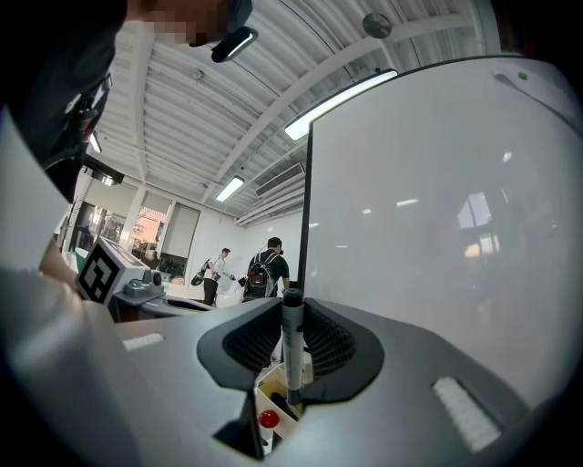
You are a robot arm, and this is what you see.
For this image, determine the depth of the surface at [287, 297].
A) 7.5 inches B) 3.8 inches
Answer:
B
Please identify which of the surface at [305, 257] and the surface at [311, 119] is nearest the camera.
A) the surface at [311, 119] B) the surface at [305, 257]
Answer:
B
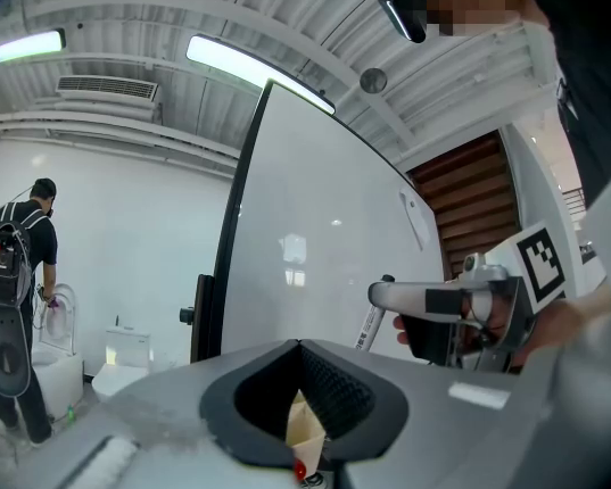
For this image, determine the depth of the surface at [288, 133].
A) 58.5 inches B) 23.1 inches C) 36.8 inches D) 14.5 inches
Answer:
D
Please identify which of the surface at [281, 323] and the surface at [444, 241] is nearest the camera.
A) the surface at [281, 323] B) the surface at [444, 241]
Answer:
A
